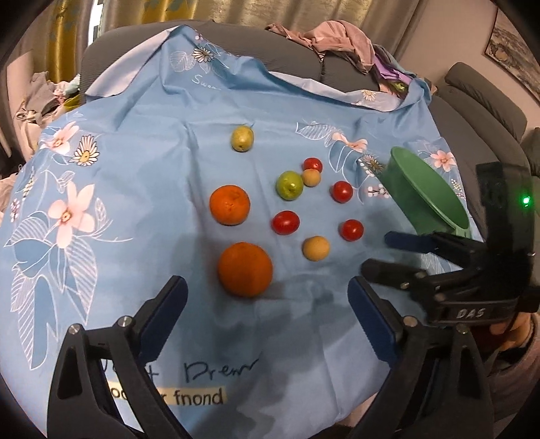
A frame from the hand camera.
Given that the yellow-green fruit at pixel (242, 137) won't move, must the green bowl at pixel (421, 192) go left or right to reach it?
Left
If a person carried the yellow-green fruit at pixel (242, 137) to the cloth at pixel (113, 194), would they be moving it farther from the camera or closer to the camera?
Closer
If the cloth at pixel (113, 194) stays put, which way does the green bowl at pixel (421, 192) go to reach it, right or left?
Left
